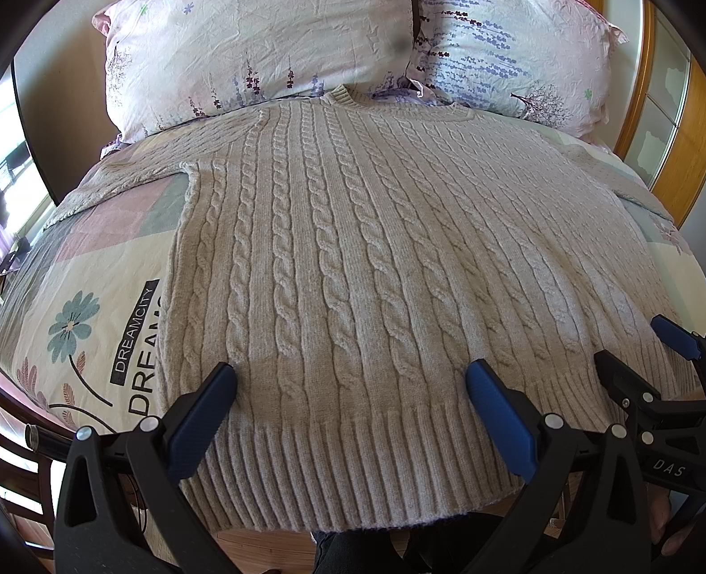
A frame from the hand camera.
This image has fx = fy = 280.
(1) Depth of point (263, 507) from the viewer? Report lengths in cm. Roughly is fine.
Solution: about 7 cm
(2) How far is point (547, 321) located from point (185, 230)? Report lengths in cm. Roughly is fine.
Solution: about 22 cm
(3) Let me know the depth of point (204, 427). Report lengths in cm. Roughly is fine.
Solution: about 7 cm
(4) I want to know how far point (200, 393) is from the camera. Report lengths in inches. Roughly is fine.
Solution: about 3 in
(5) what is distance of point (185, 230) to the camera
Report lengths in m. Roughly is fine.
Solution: about 0.15 m
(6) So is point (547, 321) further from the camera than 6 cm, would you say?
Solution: yes
